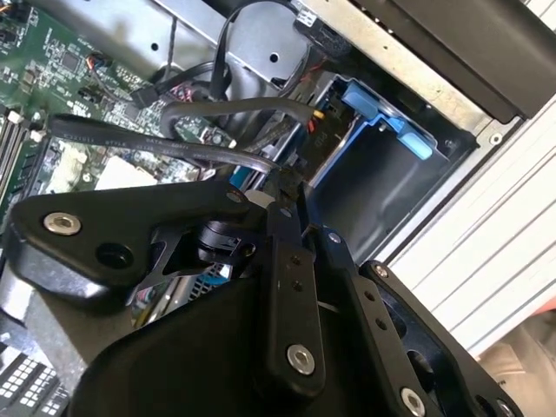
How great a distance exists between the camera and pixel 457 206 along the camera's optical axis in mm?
335

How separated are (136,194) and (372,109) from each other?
0.353 ft

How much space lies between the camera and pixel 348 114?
0.158 metres

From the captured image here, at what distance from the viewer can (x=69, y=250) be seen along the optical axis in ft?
0.210

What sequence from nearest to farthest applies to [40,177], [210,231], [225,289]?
1. [225,289]
2. [210,231]
3. [40,177]

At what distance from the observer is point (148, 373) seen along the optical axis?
2.21 inches

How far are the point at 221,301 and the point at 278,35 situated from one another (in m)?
0.168

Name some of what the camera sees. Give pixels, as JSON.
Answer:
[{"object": "flat black disk wire", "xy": [155, 143]}]

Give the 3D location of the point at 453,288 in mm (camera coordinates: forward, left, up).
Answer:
(376, -194, -89)

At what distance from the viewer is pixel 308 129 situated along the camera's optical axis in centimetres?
15.8

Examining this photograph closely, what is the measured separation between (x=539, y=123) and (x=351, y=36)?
0.870 ft

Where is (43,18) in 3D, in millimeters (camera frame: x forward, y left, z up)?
(265, 181, 147)

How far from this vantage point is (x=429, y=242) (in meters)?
0.353

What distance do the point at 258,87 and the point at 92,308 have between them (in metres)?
0.258

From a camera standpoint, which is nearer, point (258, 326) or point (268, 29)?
point (258, 326)

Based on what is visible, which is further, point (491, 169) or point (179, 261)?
point (491, 169)

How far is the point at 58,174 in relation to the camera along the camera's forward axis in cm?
31.4

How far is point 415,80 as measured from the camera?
0.136 meters
